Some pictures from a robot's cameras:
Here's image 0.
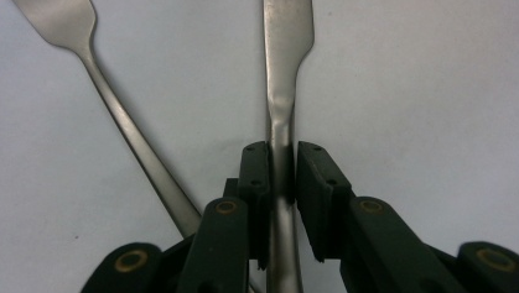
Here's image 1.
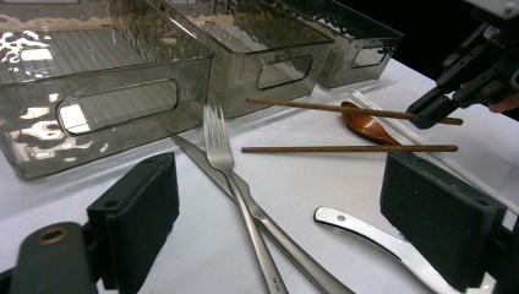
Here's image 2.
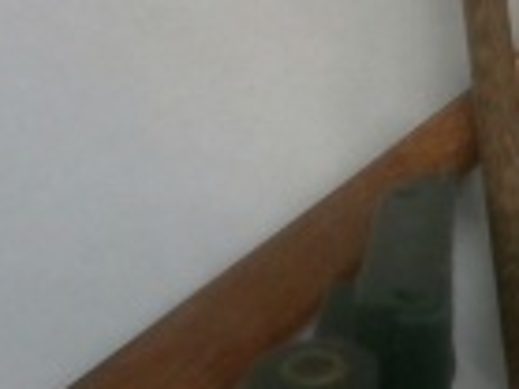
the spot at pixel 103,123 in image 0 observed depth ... 0.105 m.
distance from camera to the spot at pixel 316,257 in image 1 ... 0.191 m.
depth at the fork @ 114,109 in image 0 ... 0.105 m.
